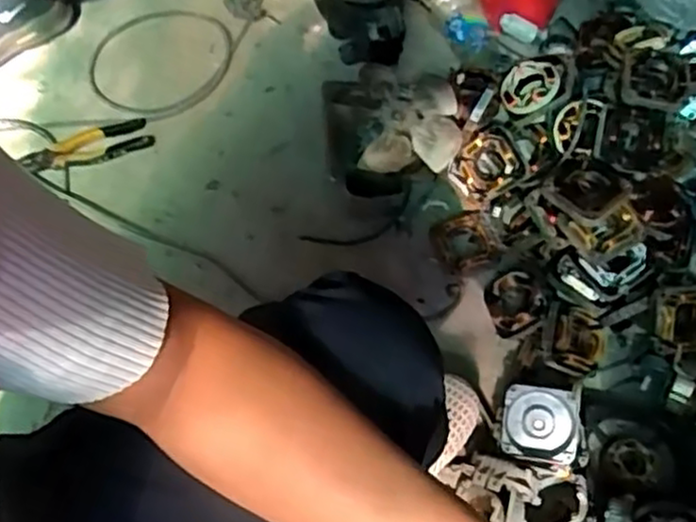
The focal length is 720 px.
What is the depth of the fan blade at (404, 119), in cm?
101.3
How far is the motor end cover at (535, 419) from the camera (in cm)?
84.4
